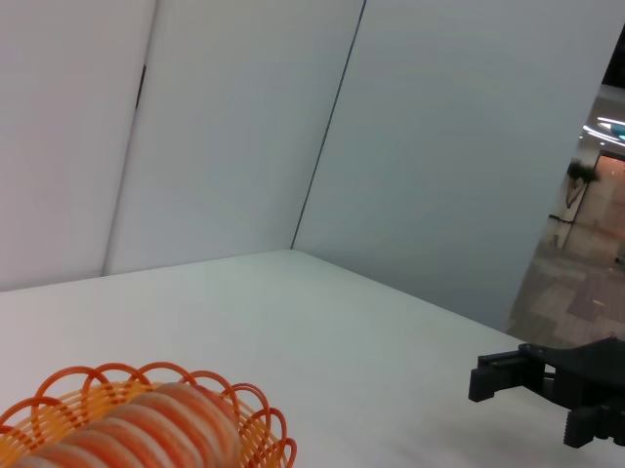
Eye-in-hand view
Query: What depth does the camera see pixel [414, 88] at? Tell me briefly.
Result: Estimated at 93.0 centimetres.
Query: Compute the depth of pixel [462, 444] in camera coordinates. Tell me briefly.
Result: Close to 49.8 centimetres.
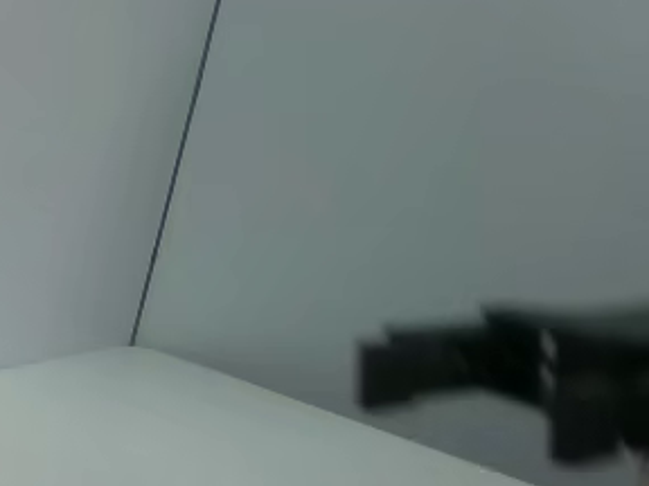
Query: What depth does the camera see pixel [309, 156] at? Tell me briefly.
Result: Estimated at 98.2 centimetres.
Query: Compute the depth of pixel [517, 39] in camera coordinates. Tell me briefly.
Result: Close to 95.1 centimetres.
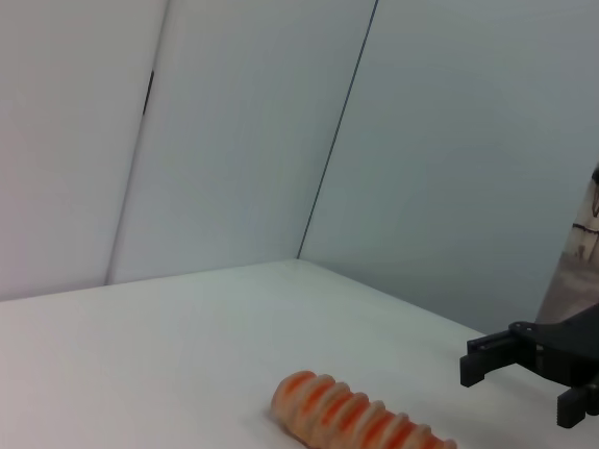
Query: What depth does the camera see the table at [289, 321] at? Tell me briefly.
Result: Estimated at 69.8 centimetres.
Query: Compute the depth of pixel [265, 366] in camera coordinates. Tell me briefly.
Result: Close to 56.6 centimetres.
